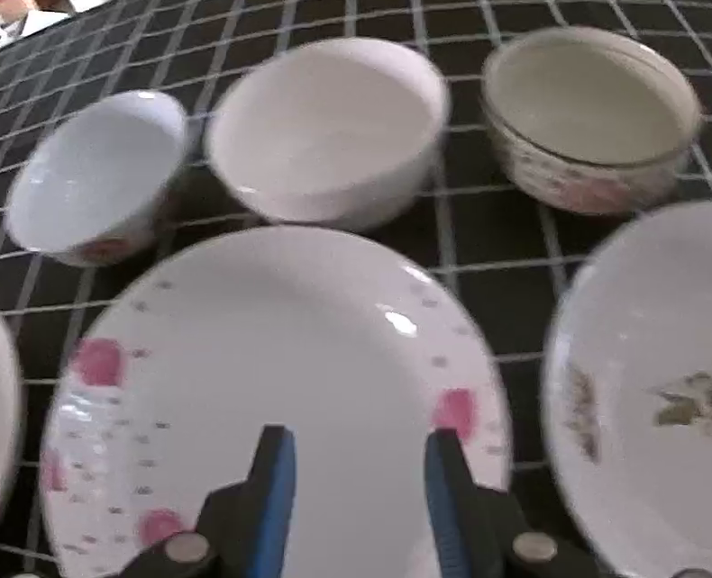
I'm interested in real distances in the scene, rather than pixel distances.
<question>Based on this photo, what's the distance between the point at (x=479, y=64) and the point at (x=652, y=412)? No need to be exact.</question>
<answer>~24 cm</answer>
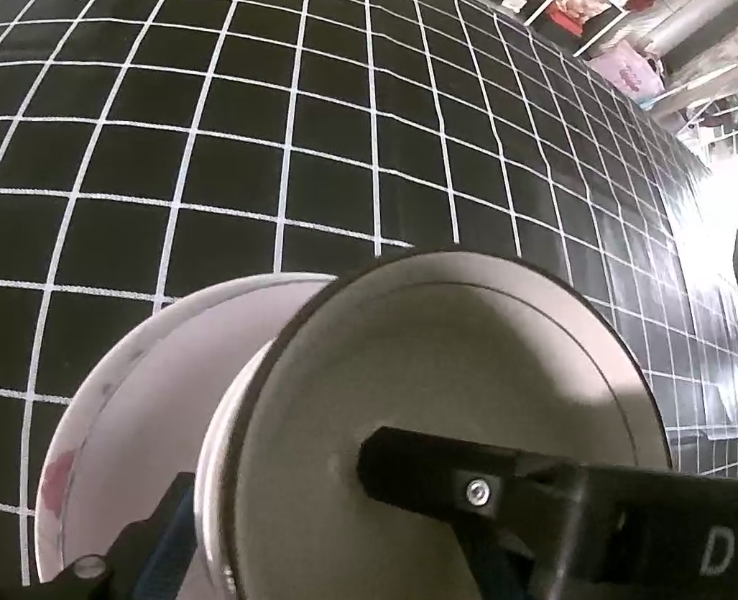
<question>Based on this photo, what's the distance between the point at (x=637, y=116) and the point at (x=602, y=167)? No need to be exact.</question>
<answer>~21 cm</answer>
